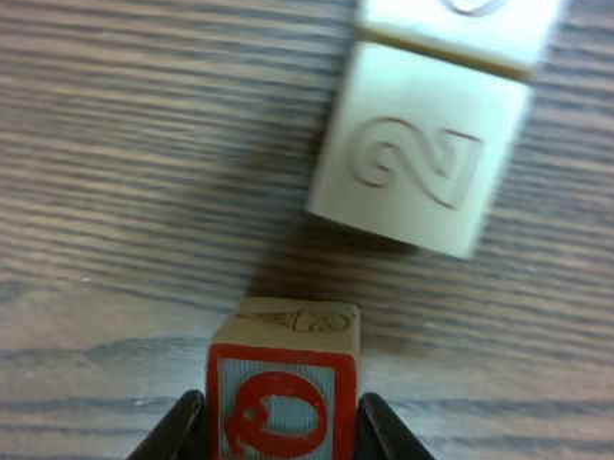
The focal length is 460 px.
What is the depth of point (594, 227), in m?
0.105
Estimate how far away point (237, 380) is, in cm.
8.8
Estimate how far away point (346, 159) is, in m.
0.080
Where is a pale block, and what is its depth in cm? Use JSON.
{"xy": [490, 29], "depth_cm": 7.3}
